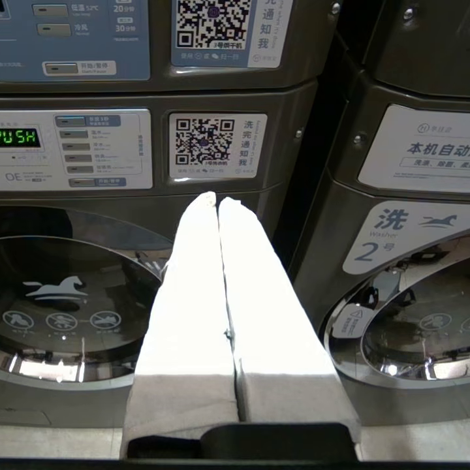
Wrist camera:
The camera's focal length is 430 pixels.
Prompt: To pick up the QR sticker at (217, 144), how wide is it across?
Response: 0.102 m

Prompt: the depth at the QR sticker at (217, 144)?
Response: 0.466 m

